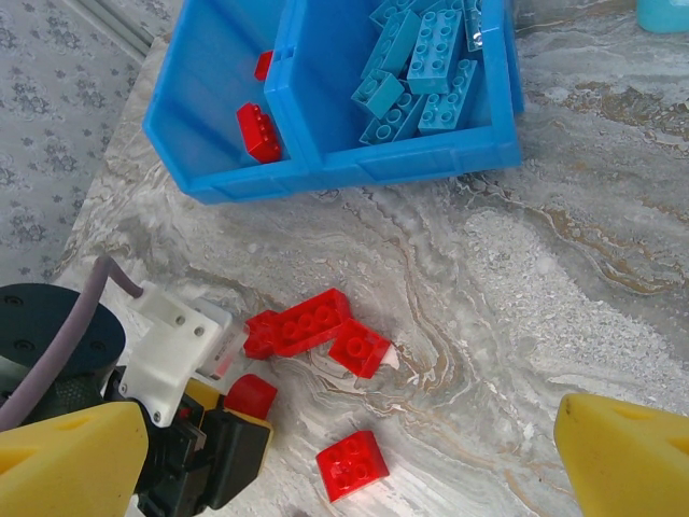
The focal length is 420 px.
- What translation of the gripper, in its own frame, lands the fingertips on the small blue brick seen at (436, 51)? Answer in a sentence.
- The TCP reaches the small blue brick seen at (436, 51) after a tool-frame translation of 6.9 centimetres right, 7.9 centimetres up and 28.5 centimetres forward.
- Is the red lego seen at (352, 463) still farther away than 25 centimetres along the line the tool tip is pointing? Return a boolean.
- False
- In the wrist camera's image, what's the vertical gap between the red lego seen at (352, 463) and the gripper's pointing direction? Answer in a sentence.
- In the wrist camera image, the vertical offset of the red lego seen at (352, 463) from the gripper's pointing line is 17.0 centimetres down.
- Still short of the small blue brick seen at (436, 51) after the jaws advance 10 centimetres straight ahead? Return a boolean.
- True
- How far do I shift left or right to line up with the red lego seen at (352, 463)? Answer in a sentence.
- The lateral shift required before the jaws line up with the red lego seen at (352, 463) is 0.4 centimetres right.
